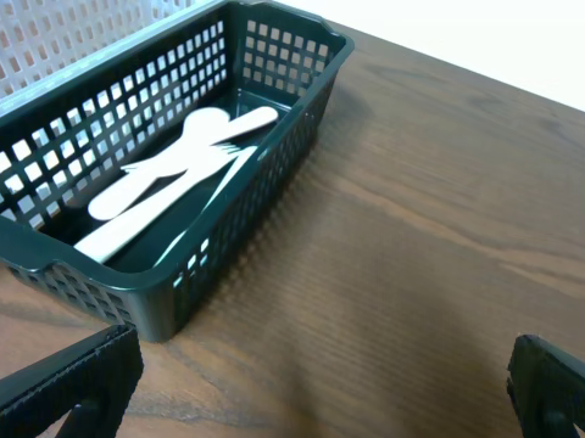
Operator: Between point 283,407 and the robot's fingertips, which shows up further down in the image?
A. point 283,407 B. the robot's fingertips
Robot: A. point 283,407
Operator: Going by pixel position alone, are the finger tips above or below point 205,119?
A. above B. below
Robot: B. below
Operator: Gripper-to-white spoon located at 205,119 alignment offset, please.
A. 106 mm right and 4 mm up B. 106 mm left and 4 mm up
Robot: B. 106 mm left and 4 mm up
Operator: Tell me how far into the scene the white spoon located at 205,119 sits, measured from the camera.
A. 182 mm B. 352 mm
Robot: B. 352 mm
